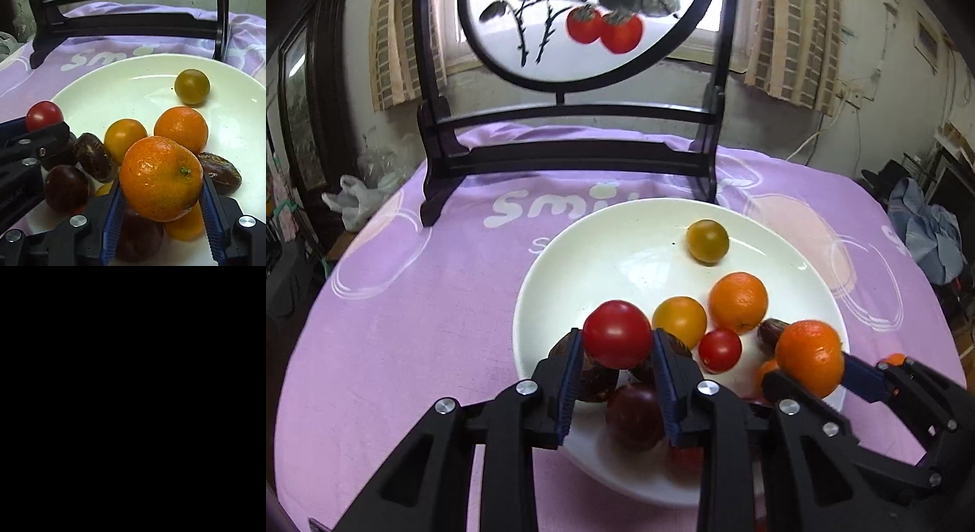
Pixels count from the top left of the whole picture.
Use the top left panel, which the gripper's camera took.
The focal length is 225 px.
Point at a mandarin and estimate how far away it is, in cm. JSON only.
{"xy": [161, 178], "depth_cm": 9.4}
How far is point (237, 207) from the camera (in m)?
0.088
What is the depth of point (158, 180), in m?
0.094
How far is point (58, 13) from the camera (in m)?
0.396
